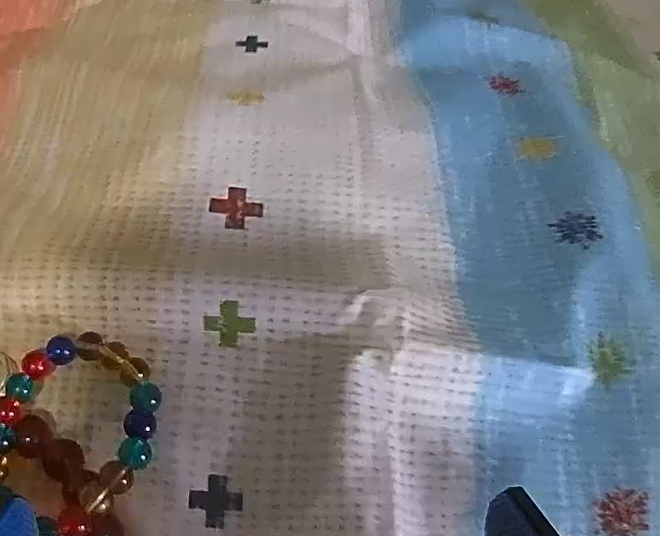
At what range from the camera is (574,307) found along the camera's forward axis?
207mm

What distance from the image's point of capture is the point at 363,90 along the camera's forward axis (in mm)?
267

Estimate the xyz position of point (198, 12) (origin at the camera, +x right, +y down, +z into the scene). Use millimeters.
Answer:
(-70, -146, 292)

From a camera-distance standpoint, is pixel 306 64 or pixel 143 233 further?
pixel 306 64

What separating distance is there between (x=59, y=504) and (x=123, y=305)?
2.65 inches

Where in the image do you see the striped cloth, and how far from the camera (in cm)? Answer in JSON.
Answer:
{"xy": [502, 259], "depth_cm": 22.0}

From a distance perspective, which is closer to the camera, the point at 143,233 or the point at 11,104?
the point at 143,233

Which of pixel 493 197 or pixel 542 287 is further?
pixel 493 197

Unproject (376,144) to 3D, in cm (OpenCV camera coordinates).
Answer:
(2.1, -5.4, 24.5)

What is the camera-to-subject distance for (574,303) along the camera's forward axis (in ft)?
0.682

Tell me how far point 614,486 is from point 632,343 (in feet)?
0.198

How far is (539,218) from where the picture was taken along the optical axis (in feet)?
0.774

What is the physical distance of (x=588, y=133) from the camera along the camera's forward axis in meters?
0.289

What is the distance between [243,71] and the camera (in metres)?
0.262

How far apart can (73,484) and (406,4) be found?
0.323 metres

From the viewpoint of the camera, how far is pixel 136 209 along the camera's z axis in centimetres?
20.7

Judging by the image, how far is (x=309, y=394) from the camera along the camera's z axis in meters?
0.172

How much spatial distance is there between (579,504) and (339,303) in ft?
0.354
